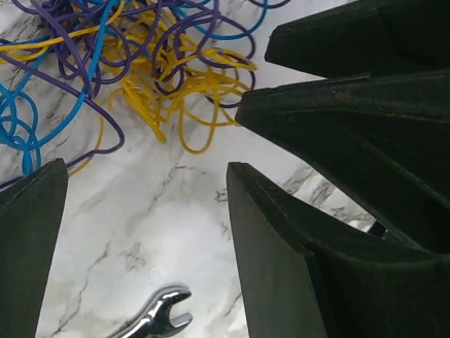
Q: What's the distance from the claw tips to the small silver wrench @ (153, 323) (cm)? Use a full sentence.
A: From the end effector fingertips to the small silver wrench @ (153, 323) it is 11.6 centimetres.
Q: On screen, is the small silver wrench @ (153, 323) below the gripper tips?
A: Yes.
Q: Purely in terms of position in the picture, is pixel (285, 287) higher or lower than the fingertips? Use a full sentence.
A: In the picture, pixel (285, 287) appears lower than the fingertips.
